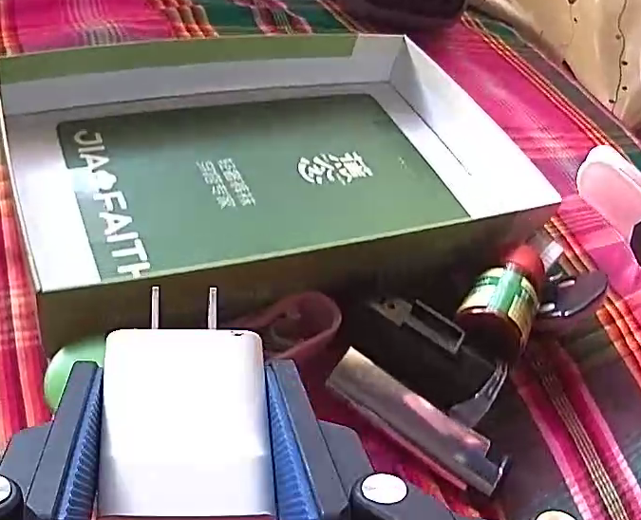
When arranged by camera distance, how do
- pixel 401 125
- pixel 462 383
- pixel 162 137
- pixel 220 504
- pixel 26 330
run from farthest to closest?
1. pixel 401 125
2. pixel 162 137
3. pixel 462 383
4. pixel 26 330
5. pixel 220 504

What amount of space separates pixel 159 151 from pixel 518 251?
17.2 centimetres

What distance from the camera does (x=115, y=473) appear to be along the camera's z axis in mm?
96

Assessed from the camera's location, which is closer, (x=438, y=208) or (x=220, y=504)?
(x=220, y=504)

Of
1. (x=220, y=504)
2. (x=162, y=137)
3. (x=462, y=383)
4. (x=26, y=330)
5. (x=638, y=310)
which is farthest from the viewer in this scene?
(x=638, y=310)

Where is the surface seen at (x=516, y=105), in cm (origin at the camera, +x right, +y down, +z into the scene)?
(15.1, -11.1, 41.3)

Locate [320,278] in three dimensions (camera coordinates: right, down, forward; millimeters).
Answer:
(0, 7, 213)

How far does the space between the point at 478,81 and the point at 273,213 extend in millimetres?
246

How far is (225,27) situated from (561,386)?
0.986 ft

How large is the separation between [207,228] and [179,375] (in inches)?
5.37

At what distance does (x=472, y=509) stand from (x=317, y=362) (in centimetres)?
8.1

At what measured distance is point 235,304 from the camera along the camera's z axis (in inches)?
7.81

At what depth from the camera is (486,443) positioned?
202 mm

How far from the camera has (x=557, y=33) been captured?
0.646 meters

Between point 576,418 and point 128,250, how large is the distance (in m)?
0.205

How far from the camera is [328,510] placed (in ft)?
0.249

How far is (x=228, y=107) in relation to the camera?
11.90 inches

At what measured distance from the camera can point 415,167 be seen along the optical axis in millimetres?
313

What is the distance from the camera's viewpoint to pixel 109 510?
92 millimetres

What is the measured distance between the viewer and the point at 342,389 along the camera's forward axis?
201mm

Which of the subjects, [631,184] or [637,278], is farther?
[637,278]

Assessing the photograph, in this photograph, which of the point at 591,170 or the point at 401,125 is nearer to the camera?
the point at 591,170

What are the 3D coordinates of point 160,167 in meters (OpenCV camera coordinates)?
(-0.072, -0.042, 0.257)
